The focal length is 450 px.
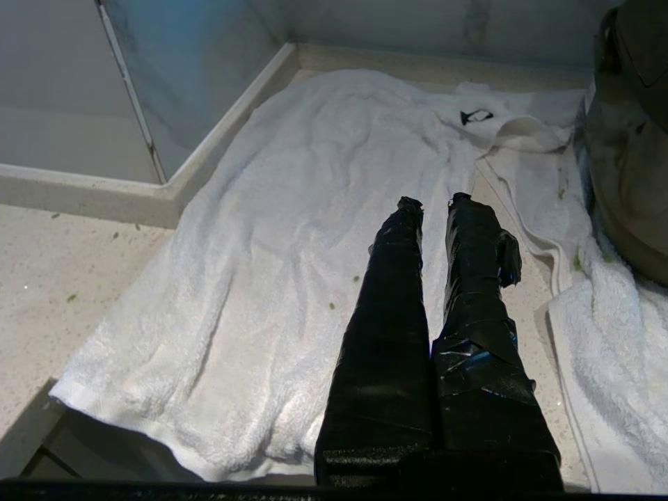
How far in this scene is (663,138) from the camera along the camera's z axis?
0.318 m

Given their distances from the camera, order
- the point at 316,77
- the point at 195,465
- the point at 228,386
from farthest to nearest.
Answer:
1. the point at 316,77
2. the point at 228,386
3. the point at 195,465

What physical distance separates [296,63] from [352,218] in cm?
40.1

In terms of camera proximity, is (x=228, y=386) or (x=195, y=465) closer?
(x=195, y=465)

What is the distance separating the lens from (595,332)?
1.157 feet

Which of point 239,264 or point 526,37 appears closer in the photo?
point 239,264

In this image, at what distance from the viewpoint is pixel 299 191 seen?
528 mm

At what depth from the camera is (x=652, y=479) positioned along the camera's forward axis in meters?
0.284

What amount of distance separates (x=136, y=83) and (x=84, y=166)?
0.123 metres

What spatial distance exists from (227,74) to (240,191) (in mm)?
159

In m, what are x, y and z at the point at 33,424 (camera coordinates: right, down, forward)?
(-0.233, 0.136, 0.372)

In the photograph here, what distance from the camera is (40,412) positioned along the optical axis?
0.376 m

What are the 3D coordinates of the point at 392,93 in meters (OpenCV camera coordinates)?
(0.086, -0.234, 0.682)

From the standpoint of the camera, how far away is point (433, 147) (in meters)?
0.588

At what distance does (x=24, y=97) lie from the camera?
0.439 meters

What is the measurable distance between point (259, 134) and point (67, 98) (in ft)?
0.733

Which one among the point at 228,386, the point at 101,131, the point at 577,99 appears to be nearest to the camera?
the point at 228,386

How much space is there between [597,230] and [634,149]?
10.6 centimetres

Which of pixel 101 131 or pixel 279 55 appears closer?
pixel 101 131

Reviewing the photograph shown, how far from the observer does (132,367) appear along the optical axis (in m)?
0.373

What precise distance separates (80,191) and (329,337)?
0.306 m

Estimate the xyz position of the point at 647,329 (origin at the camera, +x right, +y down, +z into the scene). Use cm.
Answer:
(26.5, 6.7, 36.5)

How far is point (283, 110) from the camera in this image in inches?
25.78
